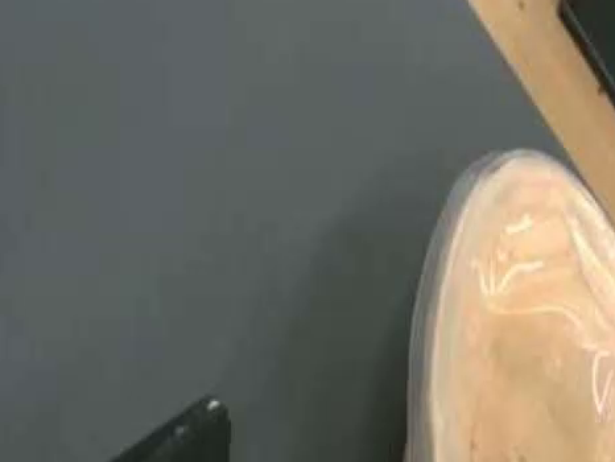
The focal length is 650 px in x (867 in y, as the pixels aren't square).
pixel (453, 264) depth value:
18.8 cm
pixel (74, 441) depth value:
17.3 cm
pixel (118, 387) depth value:
18.6 cm
pixel (539, 53) depth value:
47.5 cm
pixel (52, 8) depth value:
22.6 cm
pixel (515, 193) depth value:
23.1 cm
